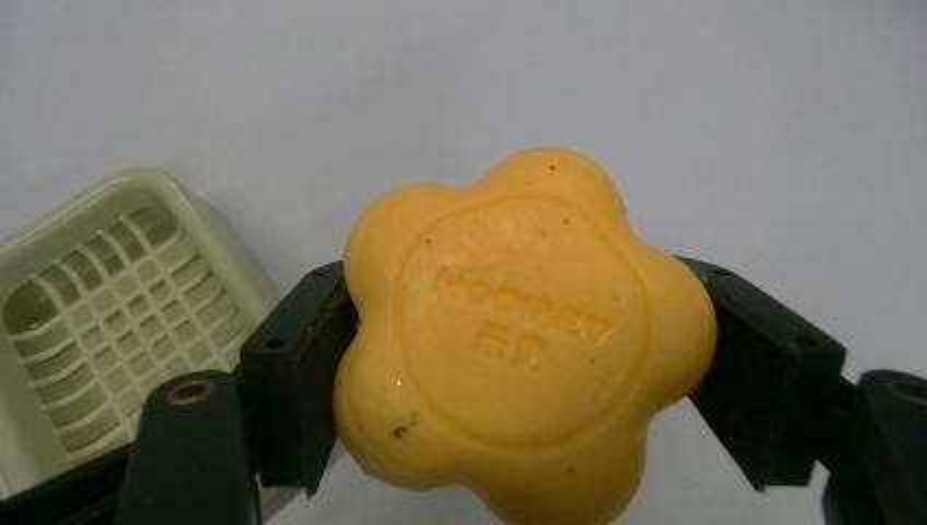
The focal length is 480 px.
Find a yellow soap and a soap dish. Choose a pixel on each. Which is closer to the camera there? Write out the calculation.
Yellow soap: at (536, 331), depth ≈ 6.1 cm
Soap dish: at (141, 294), depth ≈ 17.1 cm
Compare the depths: 6.1 < 17.1
Answer: yellow soap
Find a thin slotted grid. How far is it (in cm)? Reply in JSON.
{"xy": [143, 322], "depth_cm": 16.7}
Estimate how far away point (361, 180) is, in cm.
20.3
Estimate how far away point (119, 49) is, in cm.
23.2
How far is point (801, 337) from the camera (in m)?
0.067
